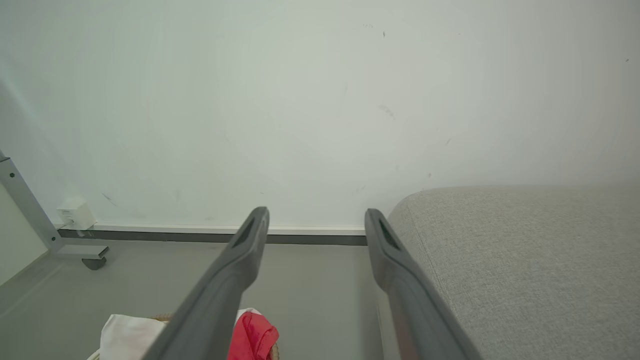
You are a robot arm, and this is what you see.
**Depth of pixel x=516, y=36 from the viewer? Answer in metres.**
0.498 metres

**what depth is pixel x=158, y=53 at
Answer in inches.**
22.7 inches

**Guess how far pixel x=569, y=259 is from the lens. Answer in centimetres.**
25.3 centimetres

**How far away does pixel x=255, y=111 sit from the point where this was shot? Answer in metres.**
0.632 metres

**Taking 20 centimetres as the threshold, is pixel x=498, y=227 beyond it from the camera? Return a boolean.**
true

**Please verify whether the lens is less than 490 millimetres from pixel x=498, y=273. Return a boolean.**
true

